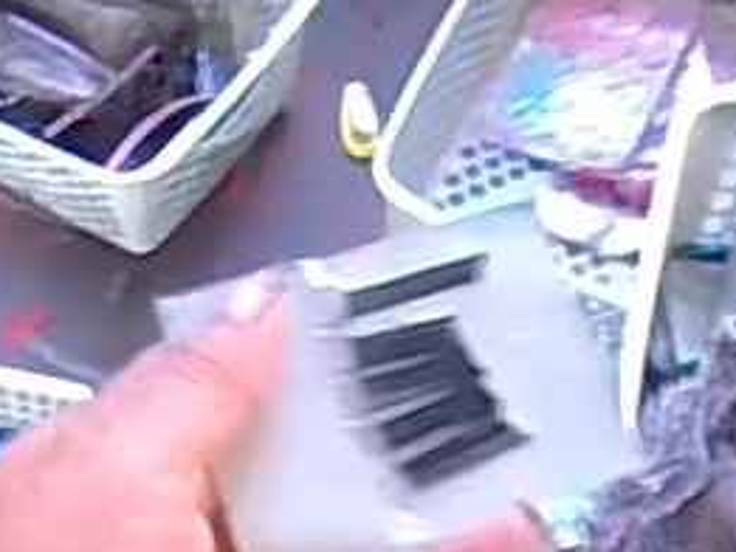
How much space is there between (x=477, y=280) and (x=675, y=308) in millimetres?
345

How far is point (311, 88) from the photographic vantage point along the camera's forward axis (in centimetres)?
100.1

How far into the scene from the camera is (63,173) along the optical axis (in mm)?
853

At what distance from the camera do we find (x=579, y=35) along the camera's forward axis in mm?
1037

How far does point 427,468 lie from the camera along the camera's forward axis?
12.99 inches

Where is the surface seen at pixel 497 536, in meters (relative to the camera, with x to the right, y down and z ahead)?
(0.025, 0.051, 0.317)

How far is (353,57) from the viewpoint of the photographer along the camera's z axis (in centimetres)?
101.5

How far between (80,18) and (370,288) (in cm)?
66.0

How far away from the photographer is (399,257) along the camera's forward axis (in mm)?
342

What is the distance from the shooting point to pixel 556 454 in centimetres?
33.5

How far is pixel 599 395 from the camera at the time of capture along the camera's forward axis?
34.1 centimetres

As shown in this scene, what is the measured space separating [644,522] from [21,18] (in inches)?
26.32

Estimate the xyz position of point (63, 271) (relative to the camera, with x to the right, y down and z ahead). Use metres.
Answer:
(-0.182, -0.003, 0.940)

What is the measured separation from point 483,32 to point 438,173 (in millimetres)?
88

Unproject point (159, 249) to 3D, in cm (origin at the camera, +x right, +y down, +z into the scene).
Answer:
(-12.3, -1.6, 93.0)

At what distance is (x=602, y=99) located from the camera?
3.290ft

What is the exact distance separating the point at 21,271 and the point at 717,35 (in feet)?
1.511
